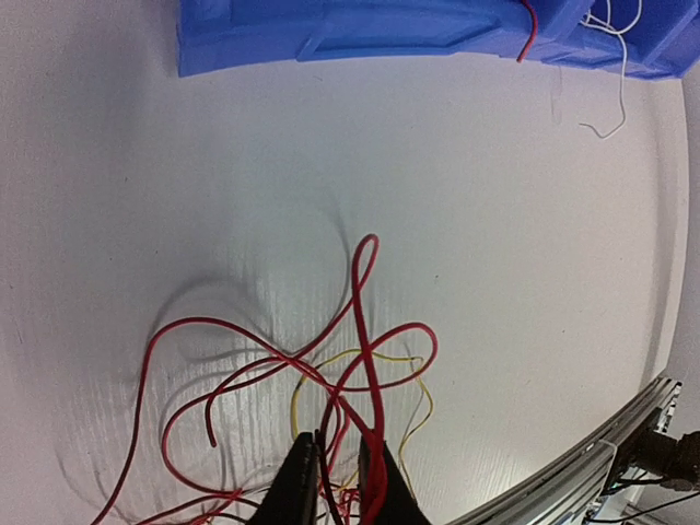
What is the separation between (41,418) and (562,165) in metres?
0.332

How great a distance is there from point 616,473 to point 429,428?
435 mm

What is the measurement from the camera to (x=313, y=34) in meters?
0.096

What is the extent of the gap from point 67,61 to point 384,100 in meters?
0.136

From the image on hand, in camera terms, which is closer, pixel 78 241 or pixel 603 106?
pixel 78 241

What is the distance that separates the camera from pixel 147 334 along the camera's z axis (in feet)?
0.417

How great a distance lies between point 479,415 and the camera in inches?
8.48

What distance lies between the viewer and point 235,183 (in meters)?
0.136

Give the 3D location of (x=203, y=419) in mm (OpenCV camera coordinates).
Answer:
(-57, 68, 140)

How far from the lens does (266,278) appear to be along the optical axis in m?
0.146

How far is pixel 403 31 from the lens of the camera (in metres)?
0.112

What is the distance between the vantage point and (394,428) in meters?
0.185

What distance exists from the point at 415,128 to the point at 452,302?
0.091 meters

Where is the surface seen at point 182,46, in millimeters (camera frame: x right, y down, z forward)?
(-40, -54, 79)

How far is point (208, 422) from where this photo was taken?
0.141 m

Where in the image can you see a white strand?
[622,88]

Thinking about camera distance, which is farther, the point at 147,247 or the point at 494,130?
the point at 494,130

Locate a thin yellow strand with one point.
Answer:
(328, 361)

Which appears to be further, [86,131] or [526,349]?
[526,349]
